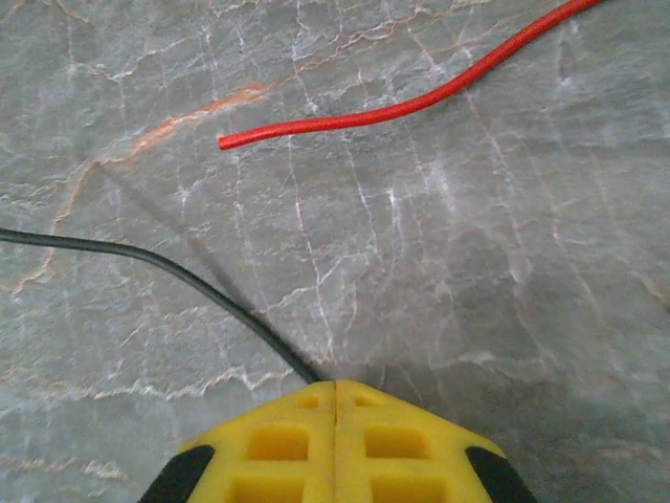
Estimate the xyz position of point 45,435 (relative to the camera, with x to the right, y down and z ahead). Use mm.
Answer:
(-100, 64, 138)

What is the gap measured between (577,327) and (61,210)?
0.169 metres

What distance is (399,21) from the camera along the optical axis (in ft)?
0.368

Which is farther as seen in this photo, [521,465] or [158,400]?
[158,400]

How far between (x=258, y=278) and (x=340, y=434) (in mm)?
59

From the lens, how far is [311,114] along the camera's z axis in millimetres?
118

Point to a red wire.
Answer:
[419, 102]

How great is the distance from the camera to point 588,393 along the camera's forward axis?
8.6cm

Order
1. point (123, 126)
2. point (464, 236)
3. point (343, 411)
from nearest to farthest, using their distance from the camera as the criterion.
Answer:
point (343, 411)
point (464, 236)
point (123, 126)

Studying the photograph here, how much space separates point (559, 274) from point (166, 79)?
0.135m

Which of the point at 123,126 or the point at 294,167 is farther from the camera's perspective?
the point at 123,126

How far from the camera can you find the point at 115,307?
0.442 feet

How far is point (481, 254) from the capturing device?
9.7 centimetres

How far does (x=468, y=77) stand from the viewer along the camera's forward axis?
10.2 cm

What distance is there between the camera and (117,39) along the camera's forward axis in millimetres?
150

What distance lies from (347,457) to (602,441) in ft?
0.194

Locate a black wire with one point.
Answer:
[178, 275]

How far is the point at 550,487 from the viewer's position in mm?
87

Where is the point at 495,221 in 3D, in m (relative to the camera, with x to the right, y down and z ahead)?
(0.037, -0.006, 0.097)
